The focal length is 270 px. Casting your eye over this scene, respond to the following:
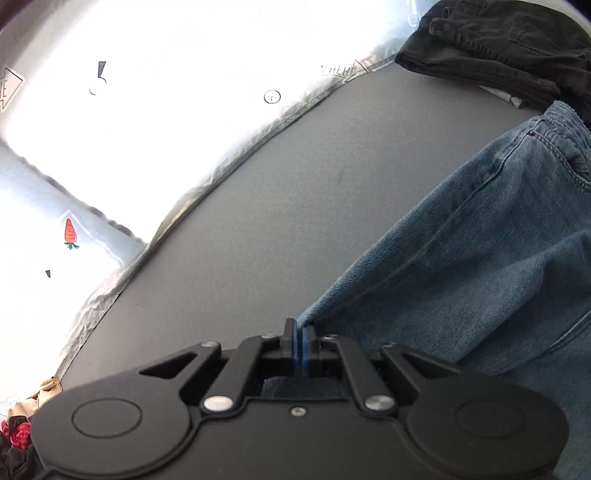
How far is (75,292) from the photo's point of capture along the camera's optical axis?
0.552 meters

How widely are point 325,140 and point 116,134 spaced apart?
402 millimetres

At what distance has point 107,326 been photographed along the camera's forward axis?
1.971ft

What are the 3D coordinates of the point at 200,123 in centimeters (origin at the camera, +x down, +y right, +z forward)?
(-26.1, -19.9, 46.9)

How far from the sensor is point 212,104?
45.5 cm

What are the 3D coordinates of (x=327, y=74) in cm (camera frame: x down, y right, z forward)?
(-41.8, 5.9, 53.0)

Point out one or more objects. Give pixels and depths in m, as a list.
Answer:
- dark grey table (296, 185): 0.474 m

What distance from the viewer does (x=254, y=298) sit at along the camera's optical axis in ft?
1.345

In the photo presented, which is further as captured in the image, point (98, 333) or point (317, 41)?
point (98, 333)

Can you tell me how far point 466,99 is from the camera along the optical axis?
1.247 feet

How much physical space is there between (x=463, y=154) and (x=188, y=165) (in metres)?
0.511

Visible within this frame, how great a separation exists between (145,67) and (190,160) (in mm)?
222

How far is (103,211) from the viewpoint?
1.548 feet

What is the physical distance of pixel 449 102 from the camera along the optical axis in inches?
15.60

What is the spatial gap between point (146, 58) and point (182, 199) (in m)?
0.321

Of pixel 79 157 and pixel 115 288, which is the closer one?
pixel 79 157

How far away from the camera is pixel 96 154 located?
1.271 ft

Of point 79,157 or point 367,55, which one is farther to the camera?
point 367,55
